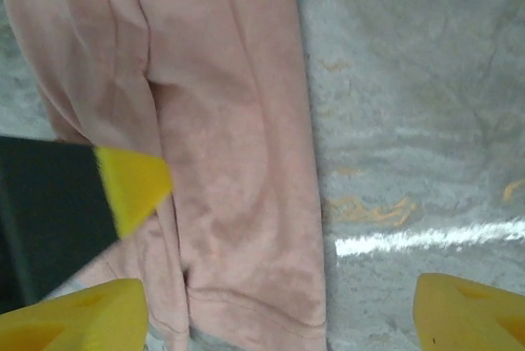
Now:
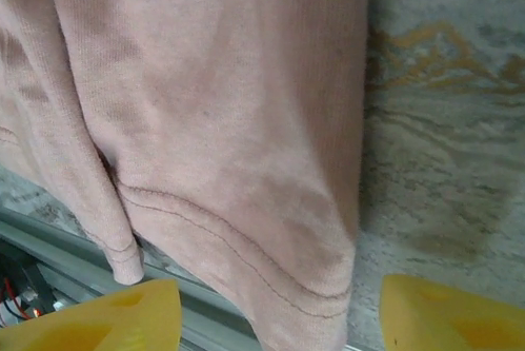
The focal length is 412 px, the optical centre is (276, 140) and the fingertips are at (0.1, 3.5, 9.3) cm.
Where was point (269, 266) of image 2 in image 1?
[283, 318]
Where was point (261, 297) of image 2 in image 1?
[279, 339]
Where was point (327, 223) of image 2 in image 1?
[312, 286]
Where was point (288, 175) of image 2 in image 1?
[291, 266]
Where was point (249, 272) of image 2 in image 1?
[272, 325]
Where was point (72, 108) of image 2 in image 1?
[175, 242]
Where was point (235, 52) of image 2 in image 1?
[265, 210]
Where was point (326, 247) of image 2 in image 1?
[312, 299]
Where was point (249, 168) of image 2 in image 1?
[271, 265]
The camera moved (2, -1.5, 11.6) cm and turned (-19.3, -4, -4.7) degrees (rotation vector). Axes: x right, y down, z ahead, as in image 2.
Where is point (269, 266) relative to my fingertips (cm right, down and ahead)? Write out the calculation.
In image 1: (283, 318)
Lens distortion: small
Corrected for the turn = (283, 318) rotated by (19.3, 4, 4.7) degrees = (302, 171)
Parallax in y = 171 - 266 = -95 px
Pixels from centre = 171 - 140 = 31 px
Depth = (focal length × move down - pixels from centre × move ahead) / parallax = (412 × (-1.5) - 31 × 11.6) / (-95) = (-618 - 359.6) / (-95) = -977.6 / (-95) = 10.3 cm
Right of the camera = (x - centre x) × depth / focal length = (269 - 276) × 10.3 / 412 = -0.2 cm
Down from the camera = (y - centre y) × depth / focal length = (266 - 140) × 10.3 / 412 = 3.2 cm
Offset = (right, down, depth) - fingertips = (-0.2, 3.2, 10.3) - (0.1, 3.5, 9.3) = (-0.3, -0.3, 1.0) cm
Between the fingers? maybe
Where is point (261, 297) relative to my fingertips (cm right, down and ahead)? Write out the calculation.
In image 1: (279, 339)
Lens distortion: small
Corrected for the turn = (279, 339) rotated by (19.3, 4, 4.7) degrees = (297, 188)
Parallax in y = 188 - 297 = -109 px
Pixels from centre = 188 - 140 = 48 px
Depth = (focal length × move down - pixels from centre × move ahead) / parallax = (412 × (-1.5) - 48 × 11.6) / (-109) = (-618 - 556.8) / (-109) = -1174.8 / (-109) = 10.8 cm
Right of the camera = (x - centre x) × depth / focal length = (261 - 276) × 10.8 / 412 = -0.4 cm
Down from the camera = (y - centre y) × depth / focal length = (297 - 140) × 10.8 / 412 = 4.1 cm
Offset = (right, down, depth) - fingertips = (-0.4, 4.1, 10.8) - (0.1, 3.5, 9.3) = (-0.5, 0.6, 1.5) cm
Between the fingers? maybe
